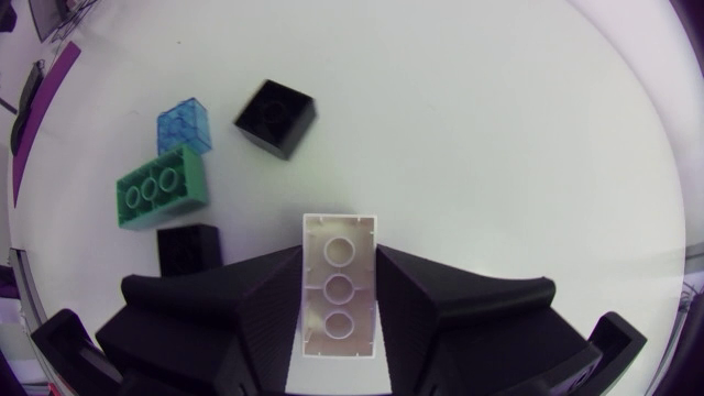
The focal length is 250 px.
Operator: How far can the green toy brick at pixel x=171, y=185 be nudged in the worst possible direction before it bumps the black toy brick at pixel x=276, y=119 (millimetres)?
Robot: ~29 mm
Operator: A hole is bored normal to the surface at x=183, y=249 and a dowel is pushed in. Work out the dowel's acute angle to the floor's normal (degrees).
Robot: ~1 deg
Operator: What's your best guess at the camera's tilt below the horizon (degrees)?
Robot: ~78 deg
